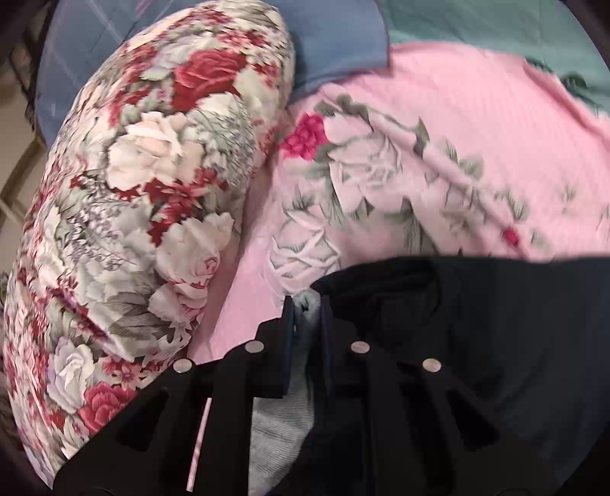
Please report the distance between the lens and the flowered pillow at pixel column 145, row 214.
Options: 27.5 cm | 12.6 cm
12.6 cm
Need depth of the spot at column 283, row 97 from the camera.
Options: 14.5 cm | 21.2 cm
21.2 cm
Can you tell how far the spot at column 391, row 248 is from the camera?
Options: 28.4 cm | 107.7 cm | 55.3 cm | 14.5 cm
14.5 cm
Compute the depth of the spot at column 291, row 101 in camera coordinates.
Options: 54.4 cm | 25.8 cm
25.8 cm
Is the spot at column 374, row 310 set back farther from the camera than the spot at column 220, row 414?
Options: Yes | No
Yes
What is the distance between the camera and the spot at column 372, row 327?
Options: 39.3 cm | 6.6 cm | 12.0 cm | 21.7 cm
12.0 cm
